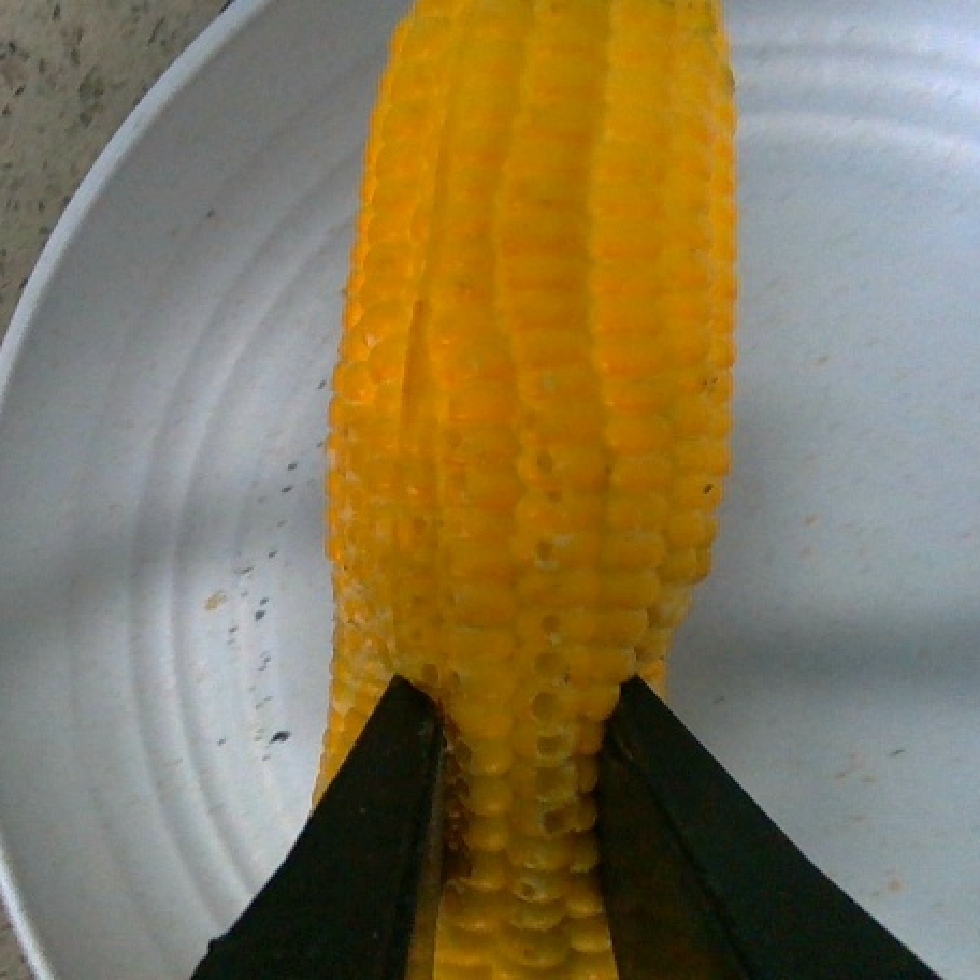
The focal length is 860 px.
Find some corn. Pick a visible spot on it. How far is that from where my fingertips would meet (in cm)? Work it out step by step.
Where the fingertips would meet: at (483, 667), depth ~ 10.0 cm
Corn: at (531, 405), depth ~ 7.8 cm
Forward = object depth - fingertip depth = 7.8 - 10.0 = -2.2 cm
Right of the fingertips ~ 0.3 cm
Down from the fingertips ~ -2.9 cm
Total distance = sqrt(forward**2 + right**2 + down**2) = sqrt((-2.2)**2 + 0.3**2 + (-2.9)**2) = 3.7 cm
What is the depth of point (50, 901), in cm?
12.5
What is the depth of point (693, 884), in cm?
6.5
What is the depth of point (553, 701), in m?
0.082
